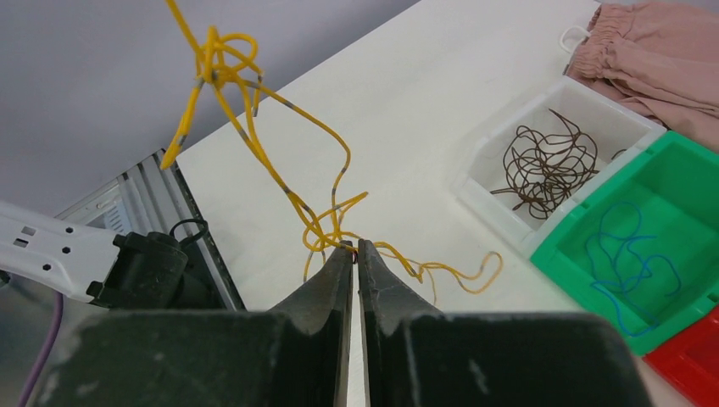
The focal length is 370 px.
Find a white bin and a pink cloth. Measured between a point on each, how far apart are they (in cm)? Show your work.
White bin: at (620, 131), depth ≈ 39.1 cm
Pink cloth: at (648, 55), depth ≈ 41.3 cm
Offset in the image plane ≈ 10.2 cm
Depth offset = 41.3 - 39.1 = 2.2 cm
Total distance = √(offset in the image plane² + depth offset²) = √(10.2² + 2.2²) = 10.4 cm
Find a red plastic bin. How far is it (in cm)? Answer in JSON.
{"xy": [685, 359], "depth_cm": 29.1}
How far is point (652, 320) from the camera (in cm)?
33.8
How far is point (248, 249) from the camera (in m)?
0.496
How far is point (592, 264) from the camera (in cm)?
38.4
